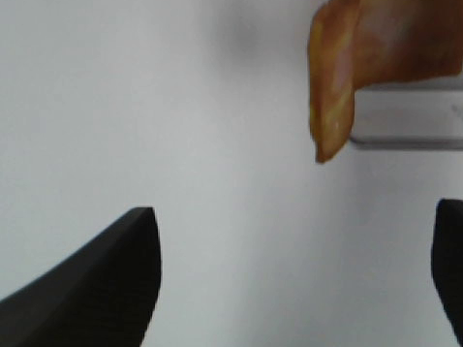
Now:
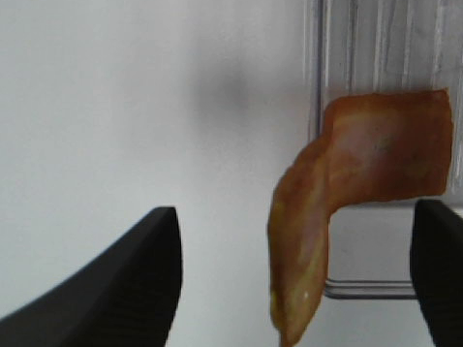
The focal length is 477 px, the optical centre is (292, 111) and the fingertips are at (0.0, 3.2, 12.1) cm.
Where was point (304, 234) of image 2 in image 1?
[337, 67]
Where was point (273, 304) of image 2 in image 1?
[312, 117]
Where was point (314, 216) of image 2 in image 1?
[344, 59]
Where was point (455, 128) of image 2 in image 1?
out of view
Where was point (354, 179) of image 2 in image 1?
[377, 60]
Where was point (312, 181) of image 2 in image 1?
[343, 25]
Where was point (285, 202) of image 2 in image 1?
[323, 24]
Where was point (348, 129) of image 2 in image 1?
[373, 10]
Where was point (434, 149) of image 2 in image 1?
[452, 31]
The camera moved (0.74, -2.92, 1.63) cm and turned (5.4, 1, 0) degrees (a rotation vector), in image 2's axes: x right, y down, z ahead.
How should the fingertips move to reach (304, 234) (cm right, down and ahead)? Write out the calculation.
In image 1: (337, 67)
Lens distortion: small
With the camera's turn undone = (337, 67) rotated by (-5.4, -1, 0) degrees = (328, 112)
Shift in y = 112 - 234 = -122 px
Pixels from centre = 112 - 111 = 1 px
Depth = (focal length * move down - pixels from centre * move ahead) / shift = (477 * (-2.92) - 1 * 1.63) / (-122) = (-1392.84 - 1.63) / (-122) = -1394.47 / (-122) = 11.4 cm
Right of the camera = (x - centre x) * depth / focal length = (304 - 292) * 11.4 / 477 = 0.3 cm
Down from the camera = (y - centre y) * depth / focal length = (234 - 111) * 11.4 / 477 = 2.9 cm
From the fingertips = (right, down, depth) - fingertips = (0.3, 2.9, 11.4) - (0.0, 3.2, 12.1) = (0.3, -0.3, -0.7) cm
Between the fingers? yes
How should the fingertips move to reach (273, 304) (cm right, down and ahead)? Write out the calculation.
In image 1: (312, 117)
Lens distortion: small
With the camera's turn undone = (312, 117) rotated by (-5.4, -1, 0) degrees = (304, 162)
Shift in y = 162 - 304 = -142 px
Pixels from centre = 162 - 111 = 51 px
Depth = (focal length * move down - pixels from centre * move ahead) / shift = (477 * (-2.92) - 51 * 1.63) / (-142) = (-1392.84 - 83.13) / (-142) = -1475.97 / (-142) = 10.4 cm
Right of the camera = (x - centre x) * depth / focal length = (273 - 292) * 10.4 / 477 = -0.4 cm
Down from the camera = (y - centre y) * depth / focal length = (304 - 111) * 10.4 / 477 = 4.2 cm
From the fingertips = (right, down, depth) - fingertips = (-0.4, 4.2, 10.4) - (0.0, 3.2, 12.1) = (-0.4, 1.0, -1.7) cm
Between the fingers? yes
